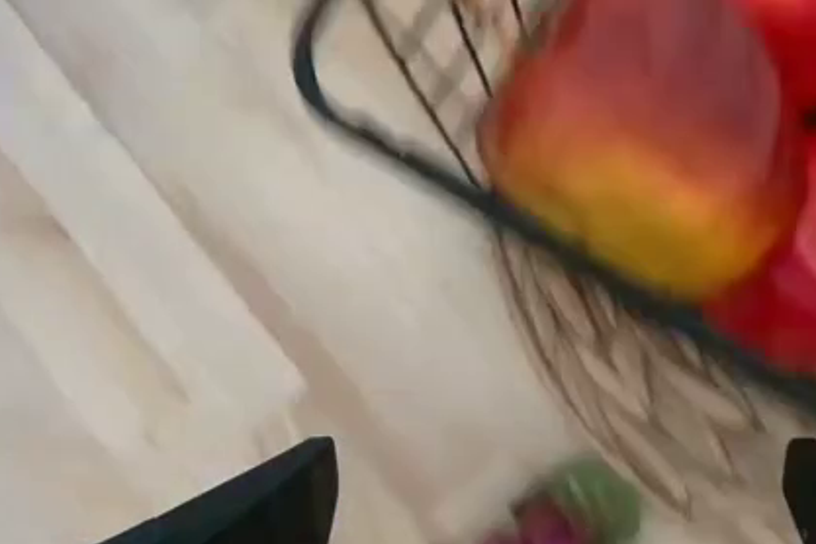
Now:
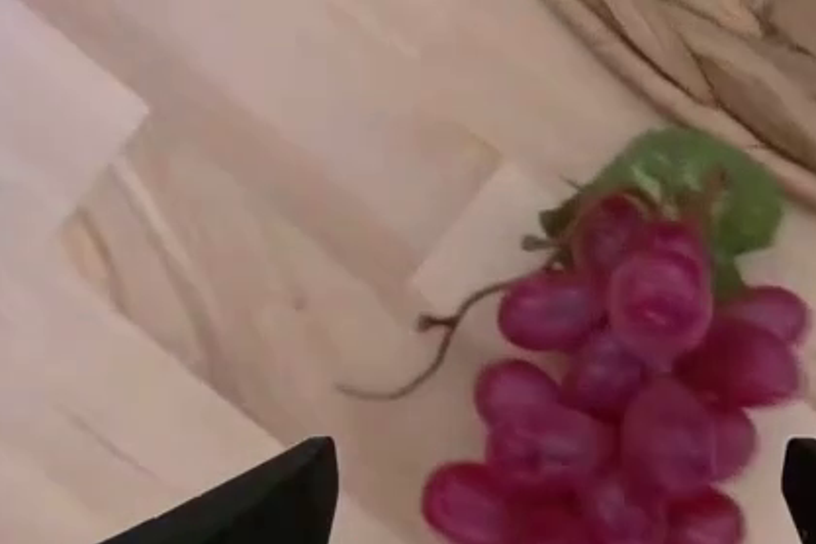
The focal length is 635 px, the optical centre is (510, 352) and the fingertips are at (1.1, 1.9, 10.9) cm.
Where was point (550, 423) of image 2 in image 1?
out of view
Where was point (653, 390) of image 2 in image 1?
out of view
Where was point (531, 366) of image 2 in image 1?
out of view
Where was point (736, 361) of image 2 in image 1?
out of view
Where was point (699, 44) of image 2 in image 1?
[613, 423]
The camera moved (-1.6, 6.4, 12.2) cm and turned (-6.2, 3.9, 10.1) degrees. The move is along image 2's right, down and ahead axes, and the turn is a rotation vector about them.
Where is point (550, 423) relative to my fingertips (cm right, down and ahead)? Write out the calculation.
Same point in image 1: out of view, so can't triangulate
Estimated depth ≈ 11.9 cm
Right of the camera = (x − centre x) × depth ÷ focal length = (550 − 510) × 11.9 ÷ 635 = 0.7 cm
Down from the camera = (y − centre y) × depth ÷ focal length = (423 − 352) × 11.9 ÷ 635 = 1.3 cm
Offset = (right, down, depth) − fingertips = (0.7, 1.3, 11.9) − (1.1, 1.9, 10.9) = (-0.4, -0.6, 1.0) cm
Would the fingertips close on that exact spot? maybe
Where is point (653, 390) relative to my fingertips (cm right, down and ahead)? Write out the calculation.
Same point in image 1: out of view, so can't triangulate
Estimated depth ≈ 11.3 cm
Right of the camera = (x − centre x) × depth ÷ focal length = (653 − 510) × 11.3 ÷ 635 = 2.5 cm
Down from the camera = (y − centre y) × depth ÷ focal length = (390 − 352) × 11.3 ÷ 635 = 0.7 cm
Offset = (right, down, depth) − fingertips = (2.5, 0.7, 11.3) − (1.1, 1.9, 10.9) = (1.4, -1.2, 0.4) cm
Would the fingertips close on that exact spot? maybe
